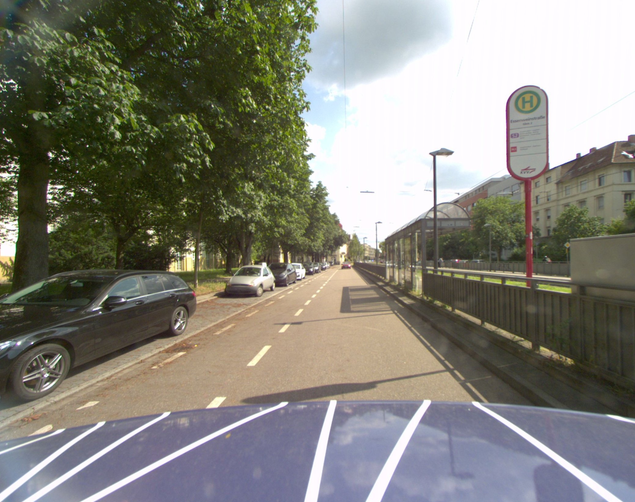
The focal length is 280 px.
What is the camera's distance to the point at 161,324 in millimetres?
5731

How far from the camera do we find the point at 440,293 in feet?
23.4

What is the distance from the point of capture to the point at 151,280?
6.04m

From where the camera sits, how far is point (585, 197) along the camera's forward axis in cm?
4348

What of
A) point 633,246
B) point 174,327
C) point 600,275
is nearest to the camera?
point 600,275

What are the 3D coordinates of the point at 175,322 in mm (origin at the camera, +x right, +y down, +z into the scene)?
(-3210, 1625, 6454)

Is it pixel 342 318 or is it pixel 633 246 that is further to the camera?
pixel 633 246

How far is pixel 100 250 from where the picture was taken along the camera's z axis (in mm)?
25470

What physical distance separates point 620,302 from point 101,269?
3026 cm

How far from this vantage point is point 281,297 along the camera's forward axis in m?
13.4

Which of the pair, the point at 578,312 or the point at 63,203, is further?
the point at 63,203

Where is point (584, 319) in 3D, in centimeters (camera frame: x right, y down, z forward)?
(267, 68, 259)

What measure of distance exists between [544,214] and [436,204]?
6093cm

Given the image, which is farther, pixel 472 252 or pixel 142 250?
pixel 472 252

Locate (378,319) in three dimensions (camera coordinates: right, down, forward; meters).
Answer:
(1.72, 1.93, 7.67)

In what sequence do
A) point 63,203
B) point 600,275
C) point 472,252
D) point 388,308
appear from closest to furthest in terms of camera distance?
1. point 600,275
2. point 388,308
3. point 63,203
4. point 472,252

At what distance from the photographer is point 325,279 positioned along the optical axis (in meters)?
24.8

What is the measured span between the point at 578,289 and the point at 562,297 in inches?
8.9

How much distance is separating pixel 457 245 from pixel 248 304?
65.1 m

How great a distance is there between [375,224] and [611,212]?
41804mm

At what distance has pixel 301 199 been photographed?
21728 millimetres

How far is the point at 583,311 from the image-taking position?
8.67 feet

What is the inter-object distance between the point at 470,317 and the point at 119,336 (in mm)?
6287
